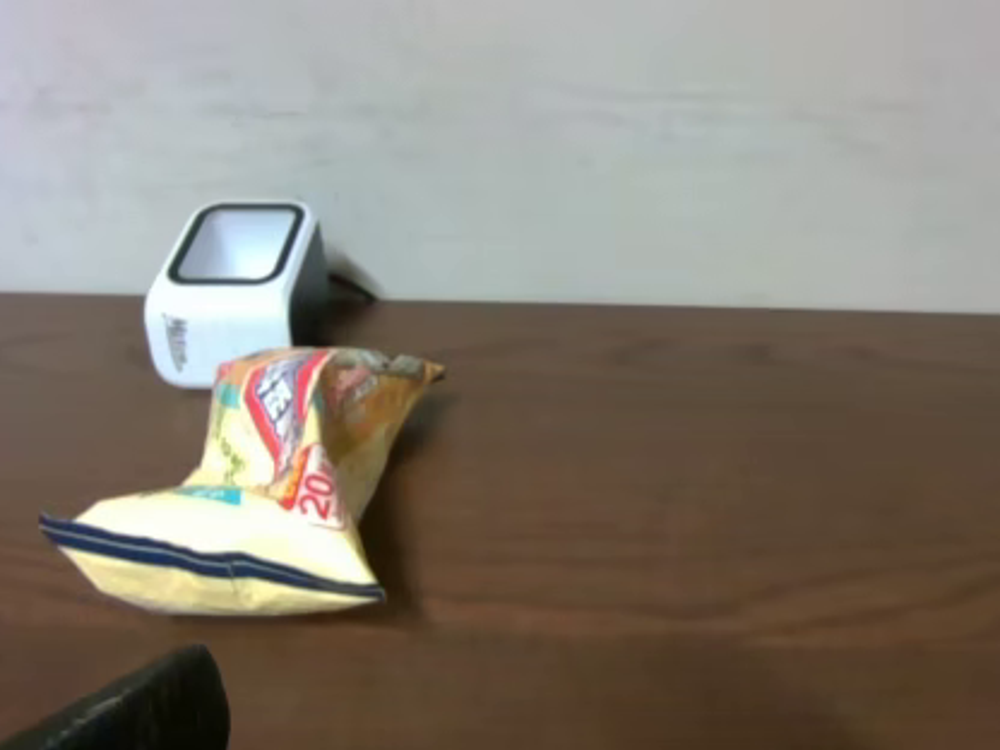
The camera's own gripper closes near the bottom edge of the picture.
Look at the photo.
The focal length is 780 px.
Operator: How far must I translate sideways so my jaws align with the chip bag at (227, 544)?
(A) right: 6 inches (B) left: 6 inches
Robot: B
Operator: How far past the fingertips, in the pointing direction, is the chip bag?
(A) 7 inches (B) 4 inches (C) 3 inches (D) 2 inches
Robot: A
